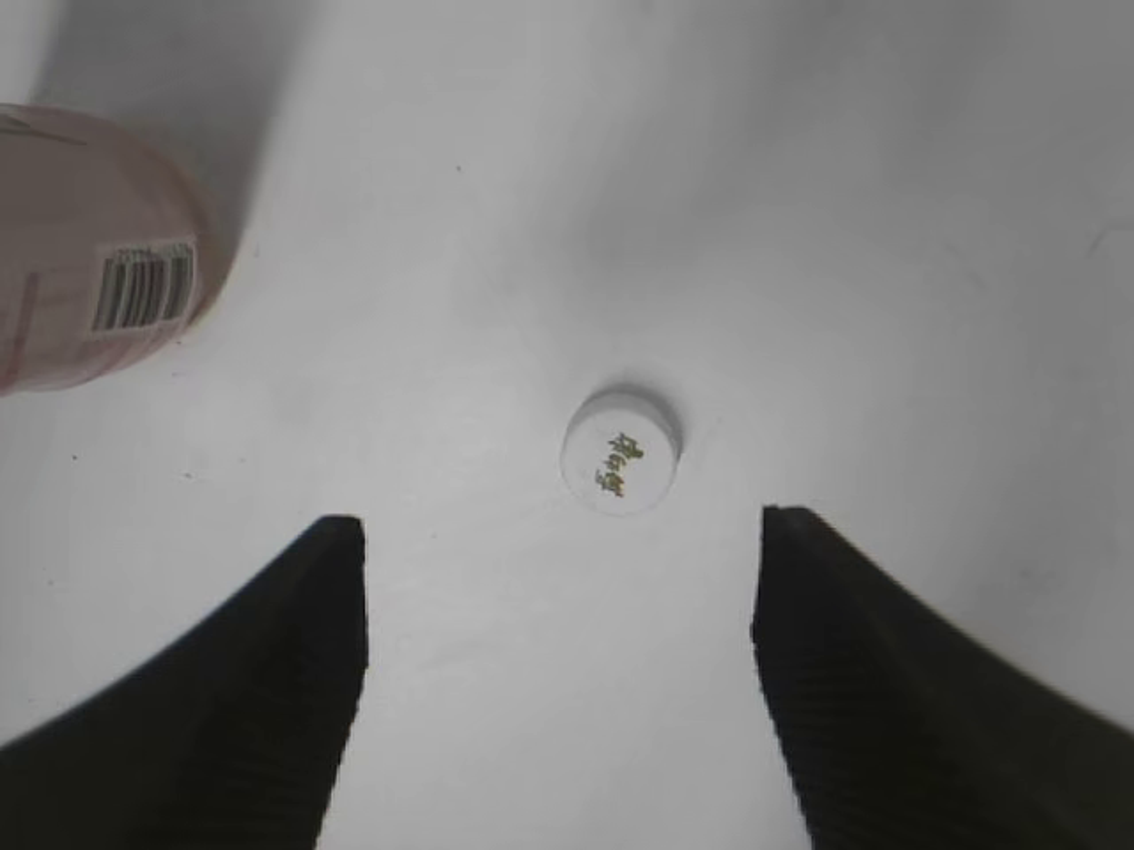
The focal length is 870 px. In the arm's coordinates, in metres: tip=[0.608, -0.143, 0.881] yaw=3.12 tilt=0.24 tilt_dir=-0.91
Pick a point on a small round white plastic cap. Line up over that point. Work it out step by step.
Small round white plastic cap: at (621, 447)
Going straight down, the gripper lands at: (607, 429)
Error right in the image ≈ 0.003 m
Error up in the image ≈ -0.004 m
Image right, in the arm's axes = (cos(yaw), sin(yaw)) = (cos(3.12), sin(3.12)) = (-1.000, 0.022)
Image up, in the arm's axes = (-sin(yaw), cos(yaw)) = (-0.022, -1.000)
Move = error right × image right + error up × image up = 0.003 × (-1.000, 0.022) + (-0.004) × (-0.022, -1.000) = (-0.003, 0.004) m
New position = tip + move = (0.608, -0.143) + (-0.003, 0.004) = (0.605, -0.139) m
Length of the move = √((-0.003)² + 0.004²) = 0.005 m
Lined up before the move (within 0.02 m)? 0.005 < 0.02, so yes
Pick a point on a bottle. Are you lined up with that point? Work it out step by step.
Bottle: at (108, 247)
Going straight down, the gripper lands at: (607, 429)
Error right in the image ≈ -0.094 m
Error up in the image ≈ 0.040 m
Image right, in the arm's axes = (cos(yaw), sin(yaw)) = (cos(3.12), sin(3.12)) = (-1.000, 0.022)
Image up, in the arm's axes = (-sin(yaw), cos(yaw)) = (-0.022, -1.000)
Move = error right × image right + error up × image up = -0.094 × (-1.000, 0.022) + 0.040 × (-0.022, -1.000) = (0.093, -0.042) m
New position = tip + move = (0.608, -0.143) + (0.093, -0.042) = (0.701, -0.185) m
Length of the move = √(0.093² + (-0.042)²) = 0.102 m
Lined up (within 0.02 m)? 0.102 ≥ 0.02, so no
